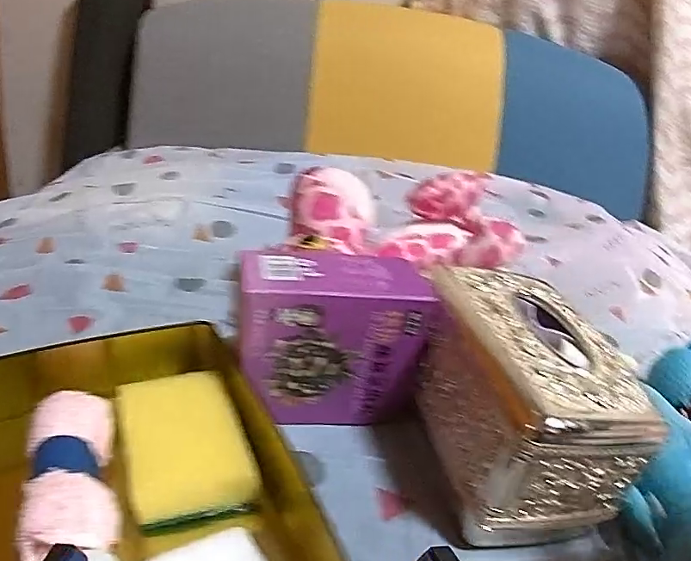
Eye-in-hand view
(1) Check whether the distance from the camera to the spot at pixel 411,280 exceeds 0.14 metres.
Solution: yes
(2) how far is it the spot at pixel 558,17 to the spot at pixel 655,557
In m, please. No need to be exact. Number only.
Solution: 1.22
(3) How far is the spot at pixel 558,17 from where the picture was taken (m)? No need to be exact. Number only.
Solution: 1.10
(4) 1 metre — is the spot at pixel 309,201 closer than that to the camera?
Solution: yes
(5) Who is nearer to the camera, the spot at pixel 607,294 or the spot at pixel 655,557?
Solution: spot at pixel 655,557
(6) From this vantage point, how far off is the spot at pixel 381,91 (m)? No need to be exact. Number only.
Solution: 1.02
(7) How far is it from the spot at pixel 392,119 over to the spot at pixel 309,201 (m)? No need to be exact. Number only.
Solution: 0.67
